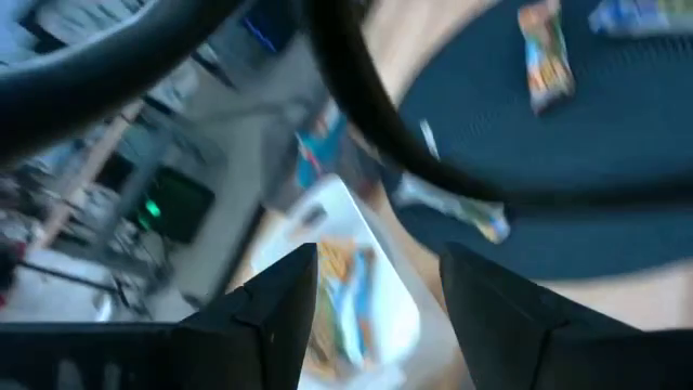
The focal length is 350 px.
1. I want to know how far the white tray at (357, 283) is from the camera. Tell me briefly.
It's about 0.340 metres away.
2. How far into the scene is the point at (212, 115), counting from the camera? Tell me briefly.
Around 3.663 metres.
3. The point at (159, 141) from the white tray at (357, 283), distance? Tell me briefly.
Approximately 2.731 metres.
